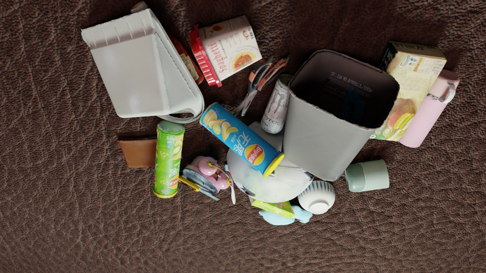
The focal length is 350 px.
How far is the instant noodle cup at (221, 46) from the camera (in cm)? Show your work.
Edge pixels: (196, 25), (220, 86)
Physical size across the line of sight ≈ 13.7 cm
Apparent size = √((220 − 196)² + (86 − 25)²) = 66 px
Distance = focal length × physical size ÷ apparent size = 350 × 13.7 ÷ 66 = 72.7 cm
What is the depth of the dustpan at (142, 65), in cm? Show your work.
Edge pixels: (134, 13), (184, 123)
Physical size across the line of sight ≈ 27.5 cm
Apparent size = √((184 − 134)² + (123 − 13)²) = 121 px
Distance = focal length × physical size ÷ apparent size = 350 × 27.5 ÷ 121 = 79.5 cm
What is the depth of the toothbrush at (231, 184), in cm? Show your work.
Edge pixels: (226, 164), (235, 203)
Physical size across the line of sight ≈ 12.6 cm
Apparent size = √((235 − 226)² + (203 − 164)²) = 40 px
Distance = focal length × physical size ÷ apparent size = 350 × 12.6 ÷ 40 = 110.2 cm
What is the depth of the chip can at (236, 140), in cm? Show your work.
Edge pixels: (206, 109), (276, 167)
Physical size across the line of sight ≈ 21.8 cm
Apparent size = √((276 − 206)² + (167 − 109)²) = 91 px
Distance = focal length × physical size ÷ apparent size = 350 × 21.8 ÷ 91 = 83.8 cm
